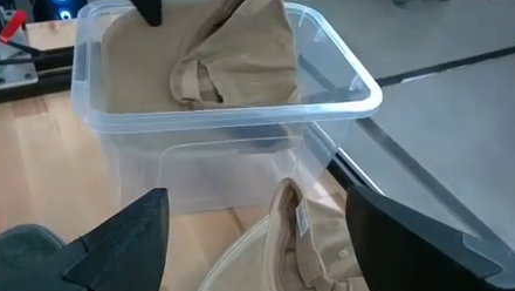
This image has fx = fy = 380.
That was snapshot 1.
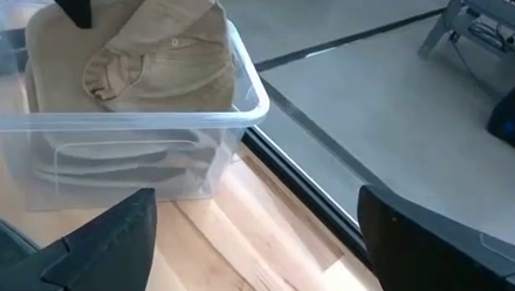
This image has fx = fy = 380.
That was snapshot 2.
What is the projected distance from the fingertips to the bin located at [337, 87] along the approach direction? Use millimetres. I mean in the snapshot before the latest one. That'd be 277 mm.
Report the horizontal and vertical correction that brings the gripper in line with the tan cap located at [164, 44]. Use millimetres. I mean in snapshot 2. Needs 77 mm left and 13 mm up to point at the tan cap located at [164, 44].
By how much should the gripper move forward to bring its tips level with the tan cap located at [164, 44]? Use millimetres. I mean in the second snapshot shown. Approximately 305 mm.
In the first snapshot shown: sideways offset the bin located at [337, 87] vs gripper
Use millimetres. For the bin located at [337, 87]: 97 mm right.
